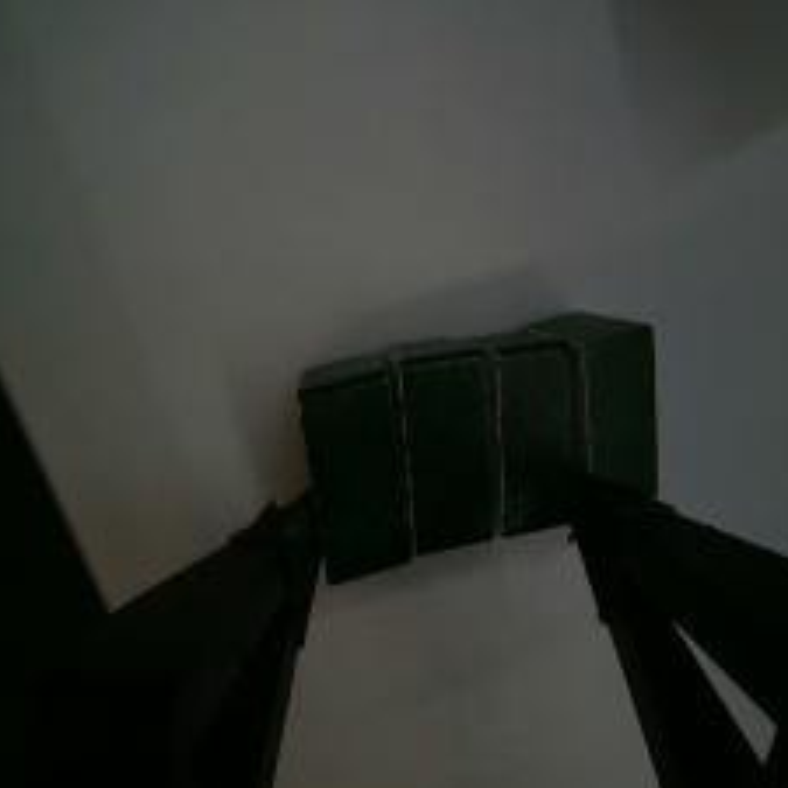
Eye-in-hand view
Prompt: gripper aperture needed for the sushi roll at (488, 446)? Round it.
Response: Close to 2 centimeters.

Prompt: Which is farther away in this picture, the white board at (285, 208) or the sushi roll at (488, 446)?
Response: The farther one is the white board.

Prompt: How far apart are the sushi roll at (488, 446) and the white board at (285, 208) in real space, point to point? Round it.
Response: It comes to 8 centimeters.

